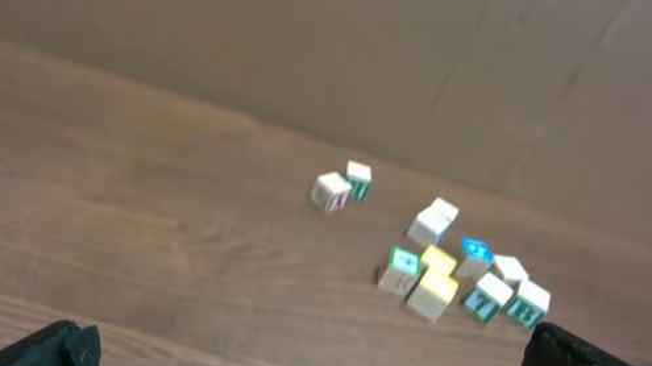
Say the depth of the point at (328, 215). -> Around 0.478 m.
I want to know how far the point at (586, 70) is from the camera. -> Around 0.559 m.
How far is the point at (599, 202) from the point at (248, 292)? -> Around 0.565 m.
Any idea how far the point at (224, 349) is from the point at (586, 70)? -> Around 0.541 m.
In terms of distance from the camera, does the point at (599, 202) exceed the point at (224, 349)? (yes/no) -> Yes.
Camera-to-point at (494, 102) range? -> Around 0.585 m.
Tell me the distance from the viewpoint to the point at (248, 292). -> Around 0.350 m.
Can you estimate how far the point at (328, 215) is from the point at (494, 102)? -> Around 0.283 m.
